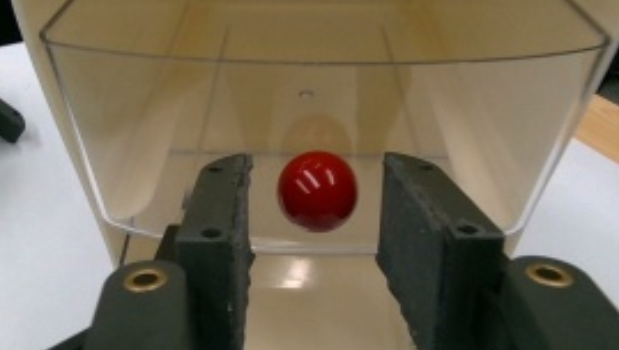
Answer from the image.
Would you say point 617,84 lies more than 83 centimetres from where the camera is? -> Yes
Now find how far point 367,284 is from point 81,295. No need to be exact. Spell it out. -> Fourteen centimetres
How far from the camera would you say point 367,284 is? No need to be exact. Spell it out. -> Twenty-four centimetres
Which one is less deep in the scene, point 21,3 or point 491,242? -> Point 491,242
Looking at this photo, what's the depth of point 143,286? No need to be exact. Spell it out. -> Seven centimetres
So is point 81,295 further from the camera than 11 centimetres, would you say? -> Yes
depth from camera for point 58,277
No need to be exact. Spell it out. -> Twenty-five centimetres
